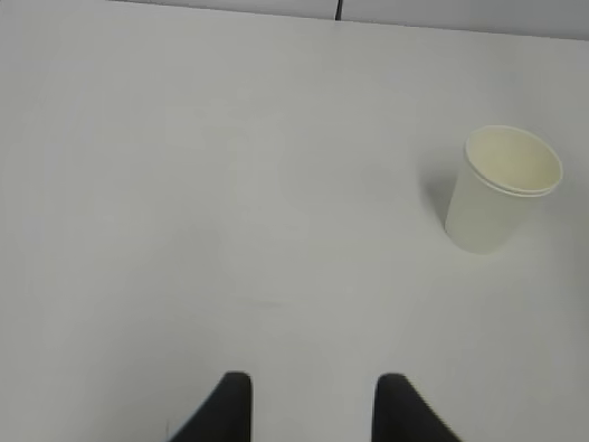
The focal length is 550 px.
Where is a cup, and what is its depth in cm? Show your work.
Position in the image: (511, 168)
Edges: (447, 231), (536, 135)
Span in pixels = √((536 - 447)² + (231 - 135)²) = 131 px
Actual span ≈ 10.0 cm
Depth = focal length × actual span / span in pixels = 550 × 10.0 / 131 = 42.0 cm
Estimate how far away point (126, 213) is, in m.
0.445
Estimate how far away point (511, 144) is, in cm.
44.0
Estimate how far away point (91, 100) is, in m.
0.533
